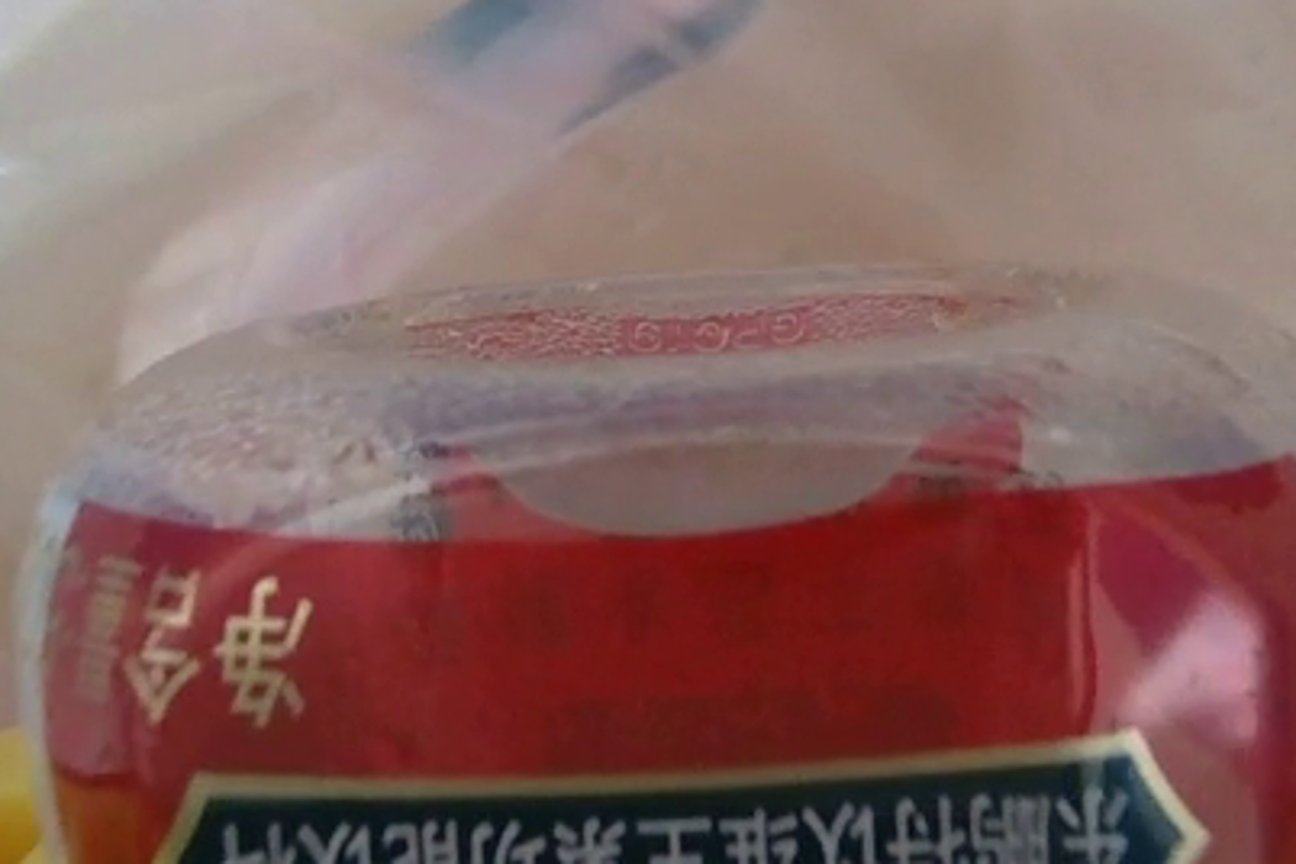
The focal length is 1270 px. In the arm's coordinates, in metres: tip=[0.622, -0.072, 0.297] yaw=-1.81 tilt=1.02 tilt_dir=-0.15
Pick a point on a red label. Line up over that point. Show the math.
Red label: pixel (933, 775)
Where the gripper would land: (740, 736)
Error right in the image: about 0.014 m
Error up in the image: about -0.010 m
Image right, in the arm's axes = (cos(yaw), sin(yaw)) = (cos(-1.81), sin(-1.81)) = (-0.237, -0.972)
Image up, in the arm's axes = (-sin(yaw), cos(yaw)) = (0.972, -0.237)
Move = error right * image right + error up * image up = 0.014 * (-0.237, -0.972) + (-0.010) * (0.972, -0.237) = (-0.013, -0.011) m
Goal = tip + move = (0.622, -0.072) + (-0.013, -0.011) = (0.609, -0.083) m
Distance to move = sqrt((-0.013)^2 + (-0.011)^2) = 0.017 m
Lined up to begin with (within 0.02 m)? 0.017 < 0.02, so yes
